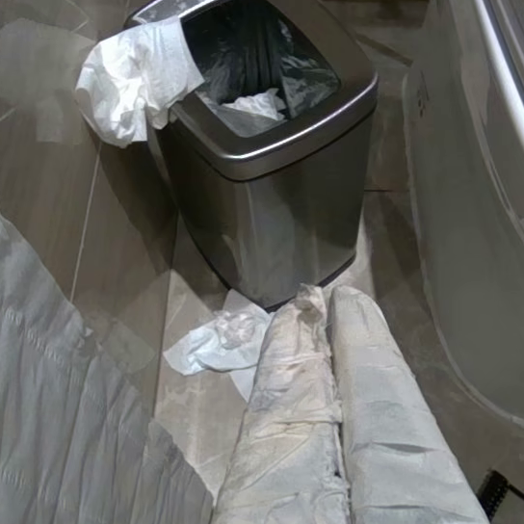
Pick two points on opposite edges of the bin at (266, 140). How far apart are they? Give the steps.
True span ≈ 19.8 cm
Edges: (161, 160), (369, 121)
Apparent span = √((369 - 161)² + (160 - 121)²) = 212 px
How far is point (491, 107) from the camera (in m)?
0.396
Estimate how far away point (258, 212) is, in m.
0.588
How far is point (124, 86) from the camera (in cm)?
52.6
